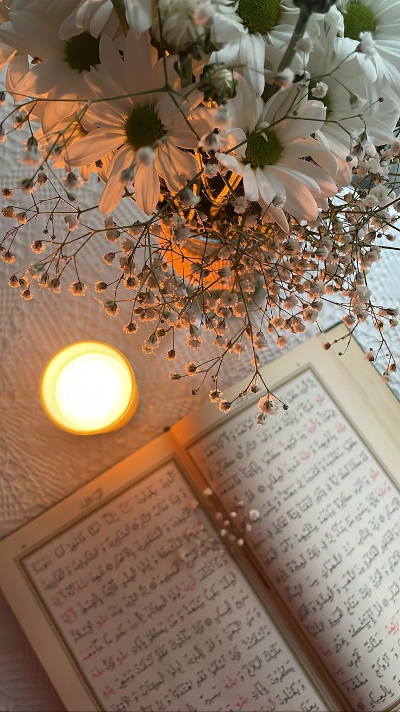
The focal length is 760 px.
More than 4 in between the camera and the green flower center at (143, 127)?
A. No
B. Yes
B
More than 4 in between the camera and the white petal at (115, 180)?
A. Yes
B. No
A
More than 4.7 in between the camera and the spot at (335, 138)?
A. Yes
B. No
A
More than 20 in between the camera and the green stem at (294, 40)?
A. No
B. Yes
A
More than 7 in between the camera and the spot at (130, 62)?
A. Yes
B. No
A
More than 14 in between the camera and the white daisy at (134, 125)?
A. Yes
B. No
B
